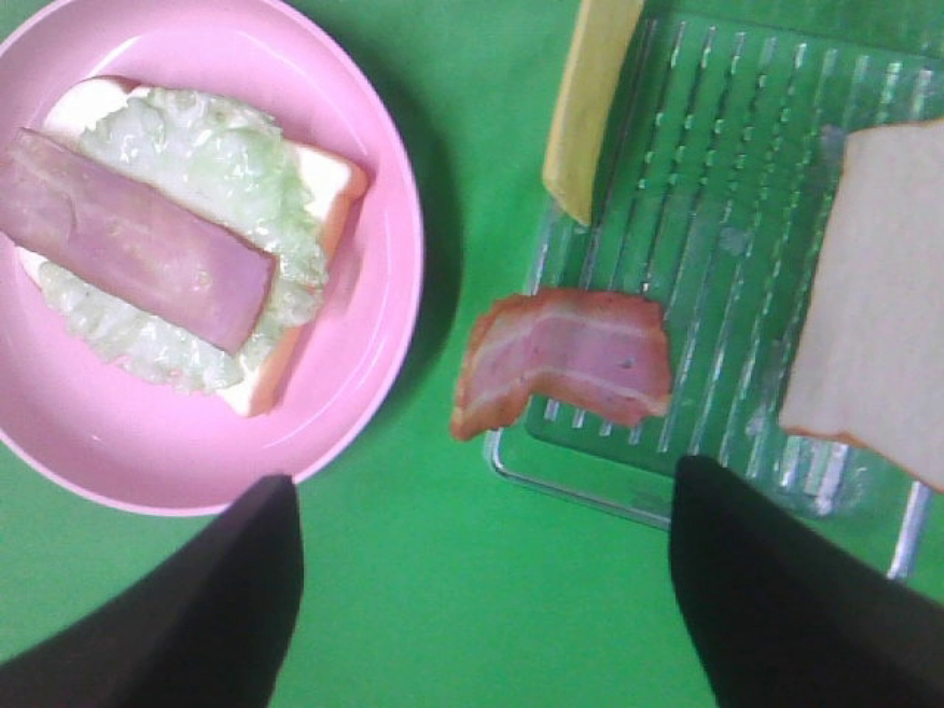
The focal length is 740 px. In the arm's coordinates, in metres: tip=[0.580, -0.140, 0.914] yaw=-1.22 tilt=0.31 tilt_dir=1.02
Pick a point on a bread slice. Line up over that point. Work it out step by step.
Bread slice: at (866, 375)
Spot straight below the gripper: (540, 368)
Error right in the image ≈ 0.099 m
Error up in the image ≈ 0.005 m
Image right, in the arm's axes = (cos(yaw), sin(yaw)) = (cos(-1.22), sin(-1.22)) = (0.344, -0.939)
Image up, in the arm's axes = (-sin(yaw), cos(yaw)) = (0.939, 0.344)
Move = error right × image right + error up × image up = 0.099 × (0.344, -0.939) + 0.005 × (0.939, 0.344) = (0.039, -0.091) m
Goal = tip + move = (0.580, -0.140) + (0.039, -0.091) = (0.619, -0.231) m
Distance to move = √(0.039² + (-0.091)²) = 0.099 m
Lined up already (within 0.02 m)? 0.099 ≥ 0.02, so no
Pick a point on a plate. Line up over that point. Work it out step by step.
Plate: at (136, 446)
Spot straight below the gripper: (540, 368)
Error right in the image ≈ -0.170 m
Error up in the image ≈ -0.044 m
Image right, in the arm's axes = (cos(yaw), sin(yaw)) = (cos(-1.22), sin(-1.22)) = (0.344, -0.939)
Image up, in the arm's axes = (-sin(yaw), cos(yaw)) = (0.939, 0.344)
Move = error right × image right + error up × image up = -0.170 × (0.344, -0.939) + (-0.044) × (0.939, 0.344) = (-0.100, 0.144) m
Goal = tip + move = (0.580, -0.140) + (-0.100, 0.144) = (0.480, 0.004) m
Distance to move = √((-0.100)² + 0.144²) = 0.175 m
Lined up already (within 0.02 m)? 0.175 ≥ 0.02, so no
